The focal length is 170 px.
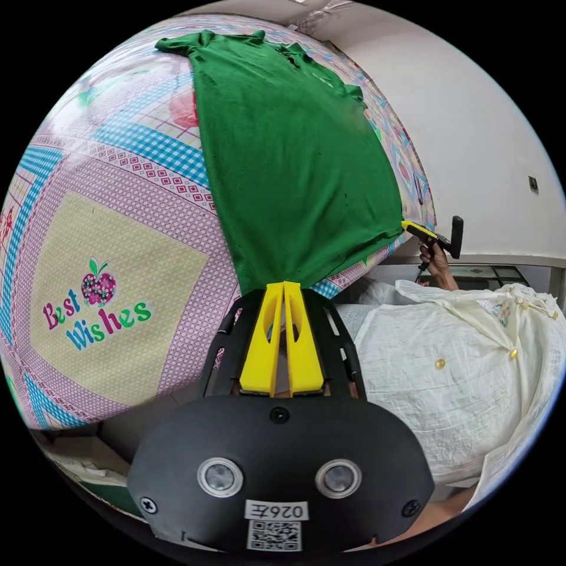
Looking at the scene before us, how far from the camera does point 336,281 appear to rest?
266 mm

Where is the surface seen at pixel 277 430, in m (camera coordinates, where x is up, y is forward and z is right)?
(-0.045, 0.041, -0.003)

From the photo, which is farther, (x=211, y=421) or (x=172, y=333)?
(x=172, y=333)

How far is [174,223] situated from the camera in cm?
13.3

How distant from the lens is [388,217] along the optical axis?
1.245 ft

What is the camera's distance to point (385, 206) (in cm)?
36.9

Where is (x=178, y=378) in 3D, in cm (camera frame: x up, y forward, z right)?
(-9.8, 14.0, -11.4)

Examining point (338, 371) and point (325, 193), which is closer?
point (338, 371)

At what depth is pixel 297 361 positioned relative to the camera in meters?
0.071

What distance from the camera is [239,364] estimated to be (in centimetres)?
6.8

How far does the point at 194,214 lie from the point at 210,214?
0.057 ft

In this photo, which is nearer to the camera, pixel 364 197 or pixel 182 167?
pixel 182 167

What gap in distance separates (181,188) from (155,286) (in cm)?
10.0

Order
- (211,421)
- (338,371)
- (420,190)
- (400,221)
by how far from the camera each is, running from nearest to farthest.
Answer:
(211,421) → (338,371) → (400,221) → (420,190)

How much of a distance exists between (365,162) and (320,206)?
247mm

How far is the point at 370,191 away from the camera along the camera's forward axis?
0.324 metres

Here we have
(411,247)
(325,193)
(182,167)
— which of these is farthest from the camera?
(411,247)

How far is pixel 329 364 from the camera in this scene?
2.74 inches

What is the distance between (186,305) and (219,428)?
0.450ft

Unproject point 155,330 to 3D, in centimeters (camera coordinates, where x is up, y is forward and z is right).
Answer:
(-4.2, 13.0, -12.7)

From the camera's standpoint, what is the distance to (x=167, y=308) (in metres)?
0.138

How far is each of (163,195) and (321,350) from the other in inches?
7.41

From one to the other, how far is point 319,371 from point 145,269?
165 millimetres
